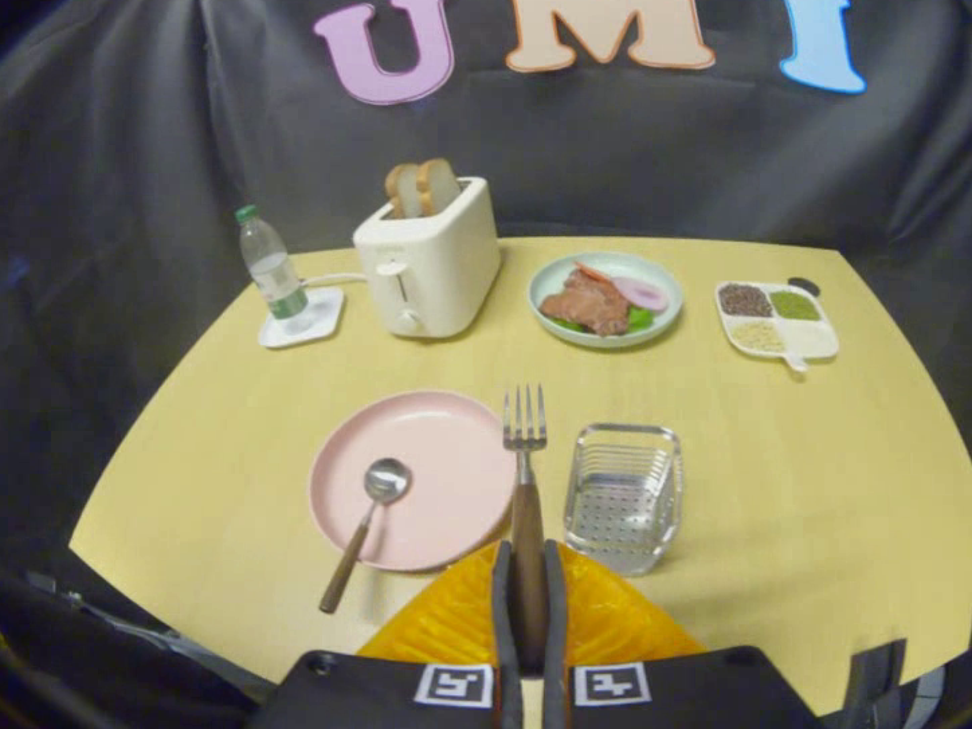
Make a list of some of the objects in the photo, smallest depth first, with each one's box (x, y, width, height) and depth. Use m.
pink plate: [309, 391, 207, 180], 0.394 m
spoon with wooden handle: [318, 458, 93, 156], 0.397 m
white divided sauce dish: [716, 282, 123, 90], 0.476 m
white toaster: [353, 177, 148, 161], 0.486 m
bread slice: [415, 158, 44, 58], 0.502 m
clear plastic bottle: [236, 205, 71, 115], 0.508 m
cooked meat: [541, 270, 89, 66], 0.520 m
light green plate: [526, 251, 157, 98], 0.617 m
white square coaster: [258, 287, 86, 62], 0.636 m

